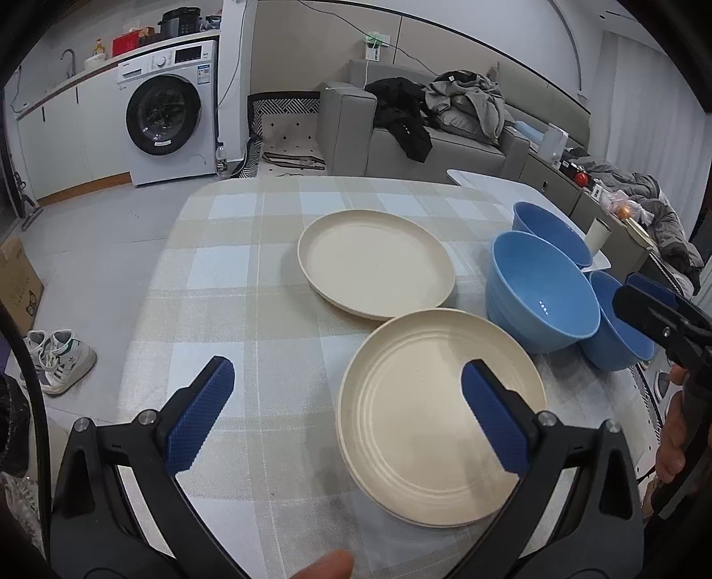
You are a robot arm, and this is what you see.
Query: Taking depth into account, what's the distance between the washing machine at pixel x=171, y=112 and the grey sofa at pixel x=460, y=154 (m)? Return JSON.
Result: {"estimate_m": 2.30}
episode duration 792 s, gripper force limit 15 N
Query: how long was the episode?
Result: 792 s
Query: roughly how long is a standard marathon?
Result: A marathon is about 42.2 km long.
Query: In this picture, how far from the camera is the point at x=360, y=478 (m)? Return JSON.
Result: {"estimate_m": 0.19}
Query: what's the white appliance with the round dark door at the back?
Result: A front-loading washing machine
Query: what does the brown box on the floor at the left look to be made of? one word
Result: Cardboard
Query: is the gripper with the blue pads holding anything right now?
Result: No, its jaws are open and empty
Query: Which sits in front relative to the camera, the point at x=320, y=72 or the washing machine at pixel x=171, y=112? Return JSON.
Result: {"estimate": "washing machine at pixel x=171, y=112"}
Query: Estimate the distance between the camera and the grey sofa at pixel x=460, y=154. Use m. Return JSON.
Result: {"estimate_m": 1.91}
